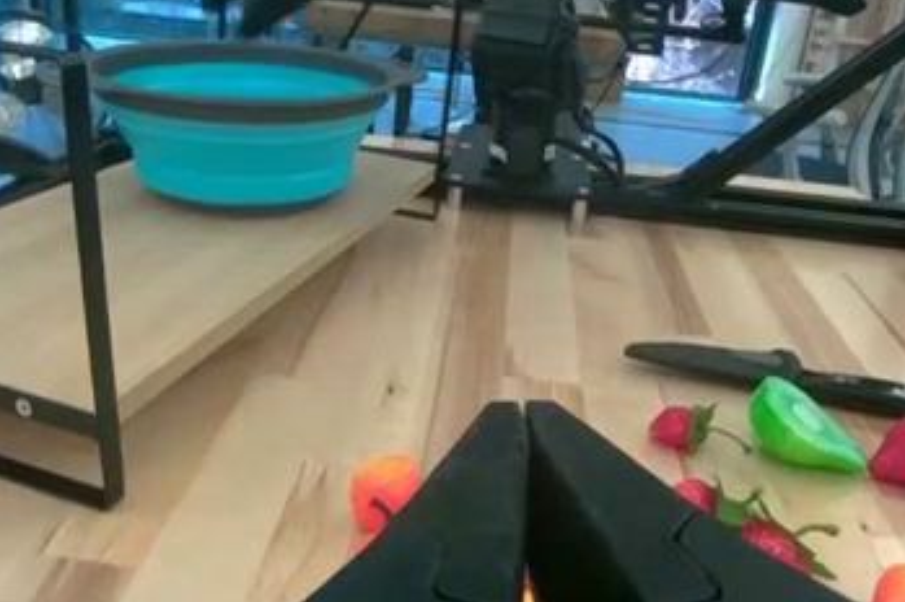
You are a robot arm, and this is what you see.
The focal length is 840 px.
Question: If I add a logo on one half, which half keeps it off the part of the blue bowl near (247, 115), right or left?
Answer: right

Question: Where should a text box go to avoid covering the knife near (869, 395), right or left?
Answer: left

